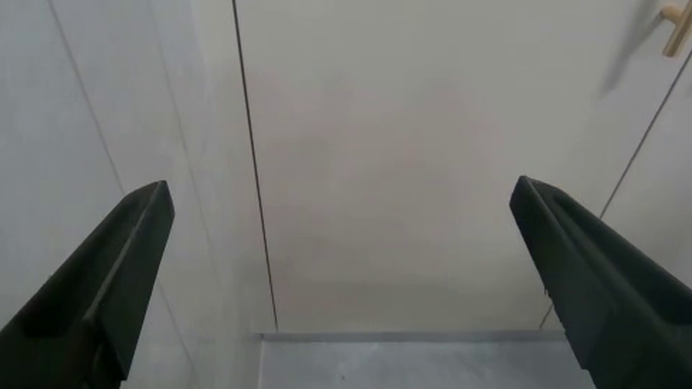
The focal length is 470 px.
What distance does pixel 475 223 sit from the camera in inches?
20.73

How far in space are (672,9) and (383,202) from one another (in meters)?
0.289

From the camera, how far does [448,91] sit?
0.420 metres

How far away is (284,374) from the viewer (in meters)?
0.714

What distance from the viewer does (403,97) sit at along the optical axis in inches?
16.53

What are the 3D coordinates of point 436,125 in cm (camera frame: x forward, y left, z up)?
(44.2, -8.3, 6.4)

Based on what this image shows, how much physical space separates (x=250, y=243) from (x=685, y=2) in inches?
17.81

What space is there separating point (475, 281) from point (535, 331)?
0.211 m

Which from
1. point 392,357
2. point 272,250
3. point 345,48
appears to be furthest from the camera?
point 392,357

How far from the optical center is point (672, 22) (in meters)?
0.391

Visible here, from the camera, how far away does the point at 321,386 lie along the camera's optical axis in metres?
0.707

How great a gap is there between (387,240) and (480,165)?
136mm

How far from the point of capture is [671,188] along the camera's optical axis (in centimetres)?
51.3

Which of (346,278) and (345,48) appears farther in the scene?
(346,278)

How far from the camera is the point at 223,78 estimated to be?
39.7cm

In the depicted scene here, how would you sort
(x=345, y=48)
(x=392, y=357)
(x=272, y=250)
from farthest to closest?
(x=392, y=357)
(x=272, y=250)
(x=345, y=48)

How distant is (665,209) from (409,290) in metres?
0.303

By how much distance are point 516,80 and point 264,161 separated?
0.796 ft

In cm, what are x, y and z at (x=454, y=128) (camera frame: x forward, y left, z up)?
(44.6, -10.1, 6.2)

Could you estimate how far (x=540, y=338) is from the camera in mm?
781

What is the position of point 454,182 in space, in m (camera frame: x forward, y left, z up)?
(0.487, -0.111, 0.012)

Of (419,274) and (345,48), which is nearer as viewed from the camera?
(345,48)

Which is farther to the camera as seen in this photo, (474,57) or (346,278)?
(346,278)
